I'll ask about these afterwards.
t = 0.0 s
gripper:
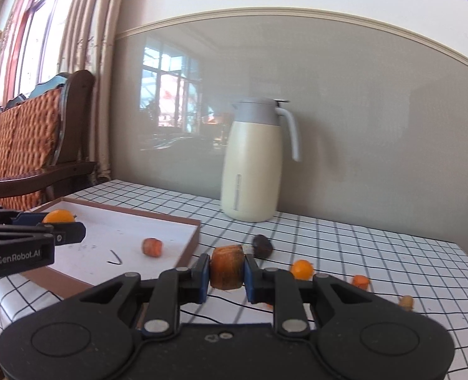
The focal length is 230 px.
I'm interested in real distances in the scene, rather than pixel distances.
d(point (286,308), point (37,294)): 32.9 centimetres
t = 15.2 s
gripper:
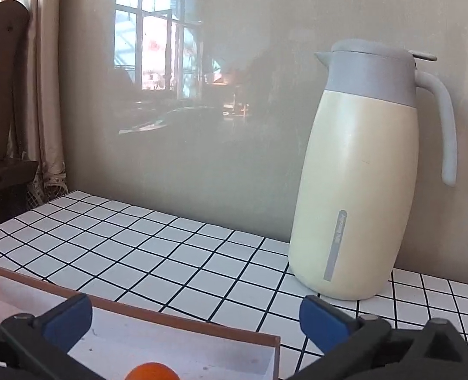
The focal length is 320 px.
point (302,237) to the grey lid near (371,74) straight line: 18.9 centimetres
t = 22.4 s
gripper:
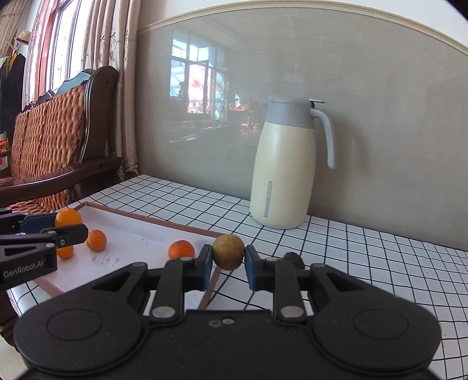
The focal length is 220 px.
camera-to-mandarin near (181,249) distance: 32.7 centimetres
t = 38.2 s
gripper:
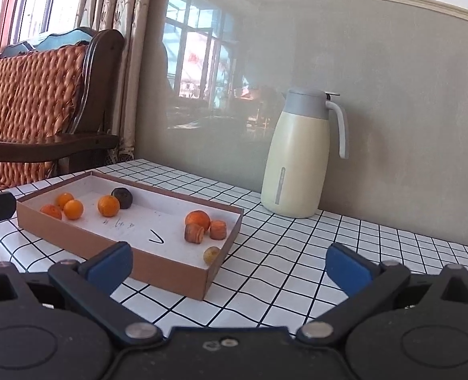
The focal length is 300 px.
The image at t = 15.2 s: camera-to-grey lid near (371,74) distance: 28.0 centimetres
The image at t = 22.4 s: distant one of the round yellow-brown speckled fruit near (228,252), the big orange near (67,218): The big orange
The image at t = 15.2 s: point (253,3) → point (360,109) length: 25.3 centimetres
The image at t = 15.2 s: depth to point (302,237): 35.5 centimetres
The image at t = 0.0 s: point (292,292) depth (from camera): 7.5 centimetres
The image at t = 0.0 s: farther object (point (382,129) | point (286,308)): Point (382,129)
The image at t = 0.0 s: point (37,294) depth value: 20.8 centimetres
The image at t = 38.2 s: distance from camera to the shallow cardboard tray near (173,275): 33.9 centimetres
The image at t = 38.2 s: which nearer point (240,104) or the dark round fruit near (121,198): The dark round fruit near (121,198)
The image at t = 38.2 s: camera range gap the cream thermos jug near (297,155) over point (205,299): 25.3 centimetres
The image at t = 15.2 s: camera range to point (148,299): 31.5 centimetres
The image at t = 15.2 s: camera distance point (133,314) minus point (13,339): 17.2 centimetres
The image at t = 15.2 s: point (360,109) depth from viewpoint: 29.1 centimetres
